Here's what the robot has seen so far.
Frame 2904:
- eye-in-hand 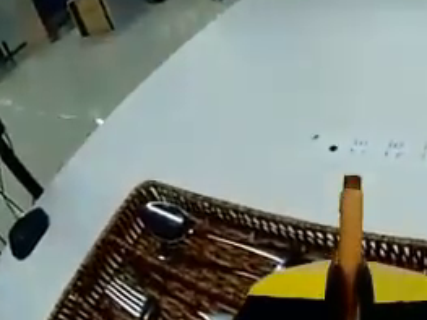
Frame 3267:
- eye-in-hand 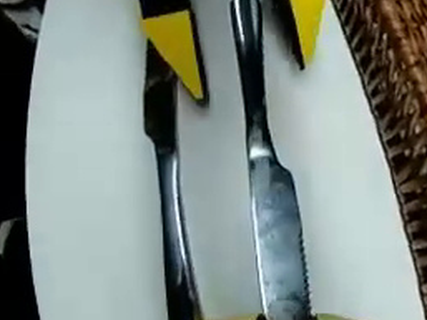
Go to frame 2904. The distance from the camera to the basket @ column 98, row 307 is thirty-seven centimetres.
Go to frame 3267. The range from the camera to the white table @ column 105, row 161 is nineteen centimetres.
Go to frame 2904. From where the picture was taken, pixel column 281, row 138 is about forty-four centimetres away.
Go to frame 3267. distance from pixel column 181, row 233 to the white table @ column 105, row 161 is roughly six centimetres
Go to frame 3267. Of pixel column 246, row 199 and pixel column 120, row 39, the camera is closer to pixel column 246, row 199.
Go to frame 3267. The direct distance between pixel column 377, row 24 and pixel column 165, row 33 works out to ten centimetres.
